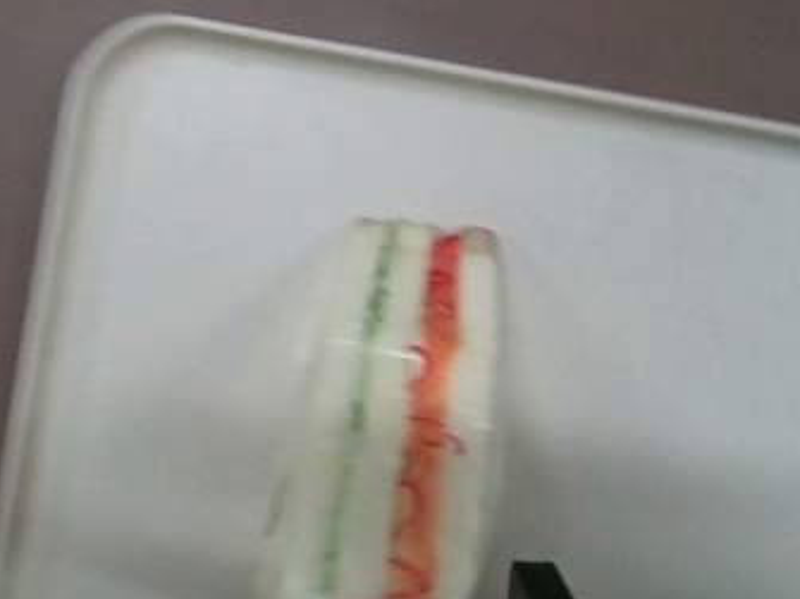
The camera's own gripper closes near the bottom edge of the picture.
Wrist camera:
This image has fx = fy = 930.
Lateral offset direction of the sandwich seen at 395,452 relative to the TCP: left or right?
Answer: Right
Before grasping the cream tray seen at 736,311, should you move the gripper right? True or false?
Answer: True
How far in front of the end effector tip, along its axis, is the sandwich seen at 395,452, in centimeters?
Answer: Roughly 8.5 cm
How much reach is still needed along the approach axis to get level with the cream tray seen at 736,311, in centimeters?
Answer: Roughly 14.9 cm
